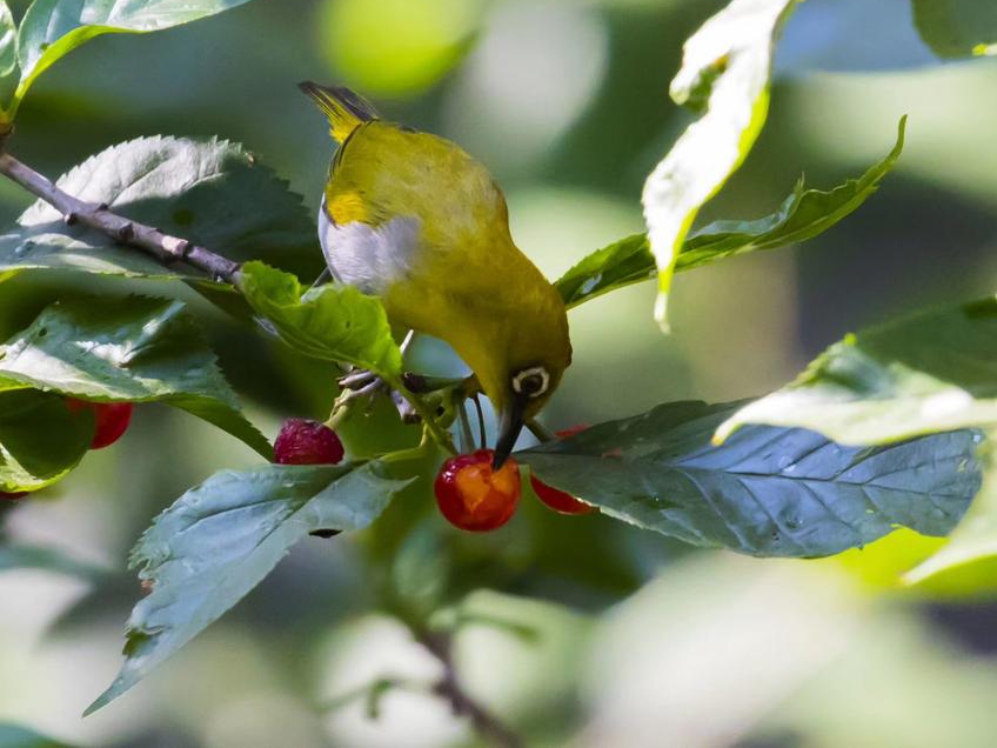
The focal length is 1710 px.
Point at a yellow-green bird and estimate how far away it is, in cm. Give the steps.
Position in the image: (441, 255)
Edges: (310, 82), (549, 396)
Apparent size = √((549 − 310)² + (396 − 82)²) = 395 px
True size ≈ 7.1 cm
Depth = focal length × true size ÷ apparent size = 1710 × 7.1 ÷ 395 = 30.7 cm
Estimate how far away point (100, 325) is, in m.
0.233
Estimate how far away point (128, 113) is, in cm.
36.3
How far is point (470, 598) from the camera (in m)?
0.311
